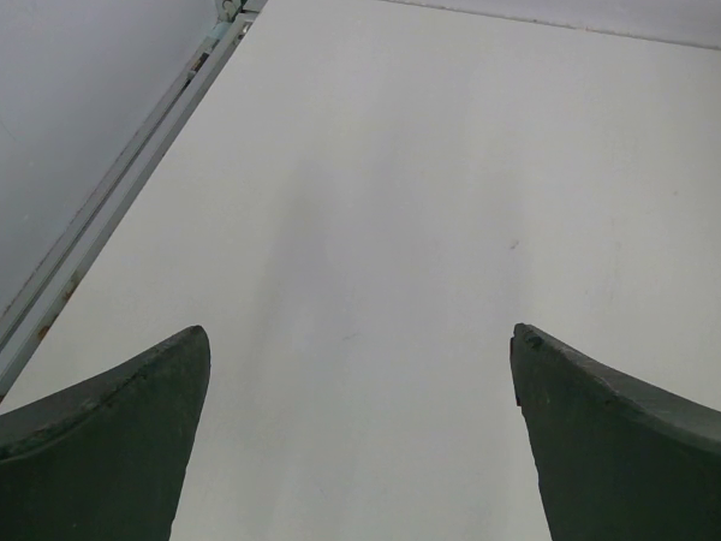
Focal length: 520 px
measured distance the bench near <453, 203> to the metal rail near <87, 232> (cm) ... 24.5
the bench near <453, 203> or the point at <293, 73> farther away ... point at <293, 73>
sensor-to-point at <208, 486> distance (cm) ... 23.6
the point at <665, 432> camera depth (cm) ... 7.6
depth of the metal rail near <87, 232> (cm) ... 34.8
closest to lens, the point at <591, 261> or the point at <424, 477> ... point at <424, 477>
